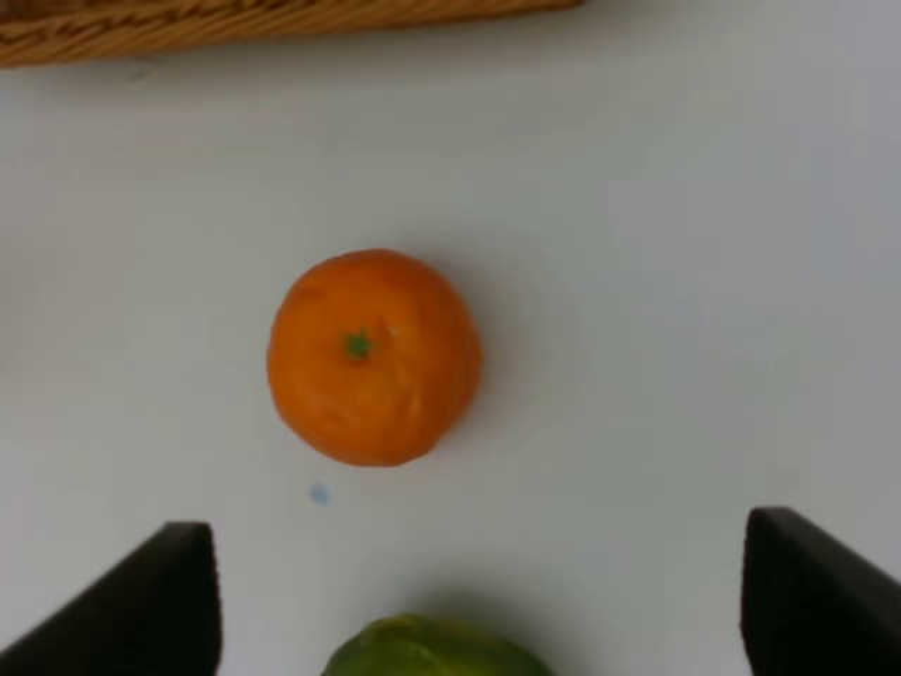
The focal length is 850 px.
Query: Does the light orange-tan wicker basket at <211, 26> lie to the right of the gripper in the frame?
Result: no
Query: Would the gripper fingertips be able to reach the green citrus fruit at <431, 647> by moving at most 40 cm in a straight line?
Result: yes
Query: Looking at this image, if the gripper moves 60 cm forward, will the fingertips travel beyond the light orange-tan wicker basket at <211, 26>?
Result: yes
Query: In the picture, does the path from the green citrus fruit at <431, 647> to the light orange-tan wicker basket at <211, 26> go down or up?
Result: up
